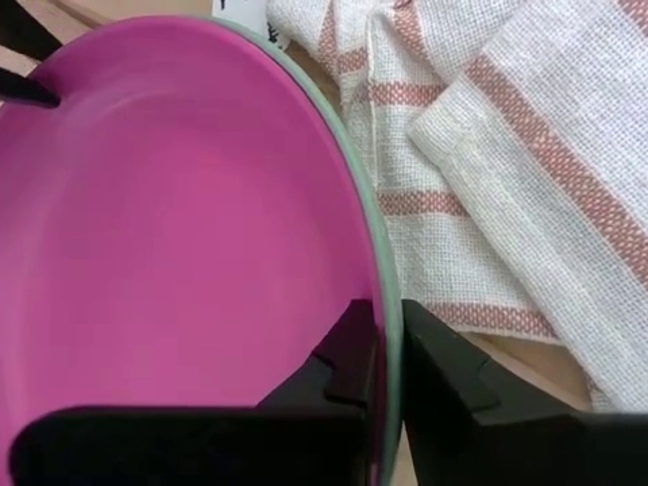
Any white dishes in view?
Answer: no
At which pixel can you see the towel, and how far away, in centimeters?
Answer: <544, 176>, 11cm
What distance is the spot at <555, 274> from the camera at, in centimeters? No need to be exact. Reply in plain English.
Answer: Its depth is about 11cm.
